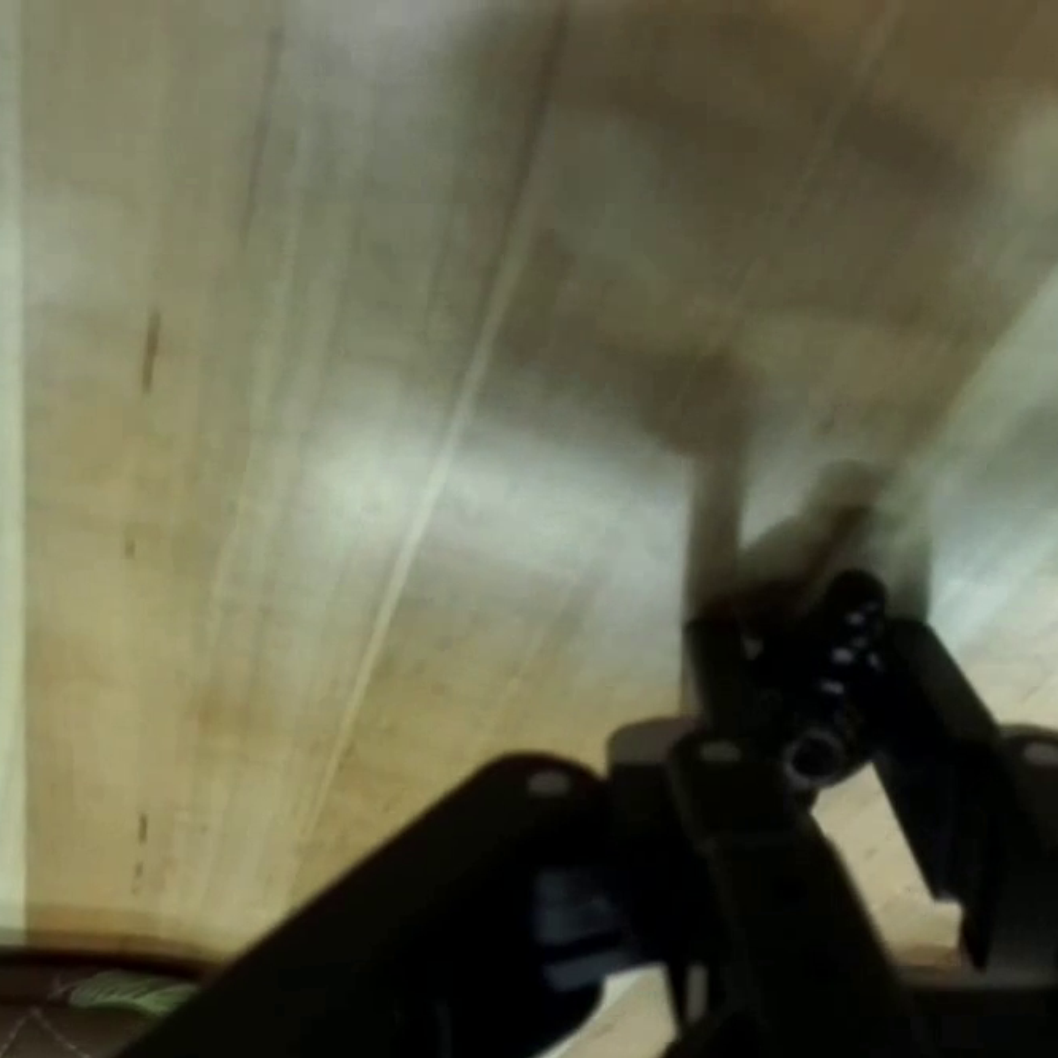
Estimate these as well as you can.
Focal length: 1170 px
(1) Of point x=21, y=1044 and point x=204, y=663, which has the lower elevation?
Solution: point x=204, y=663
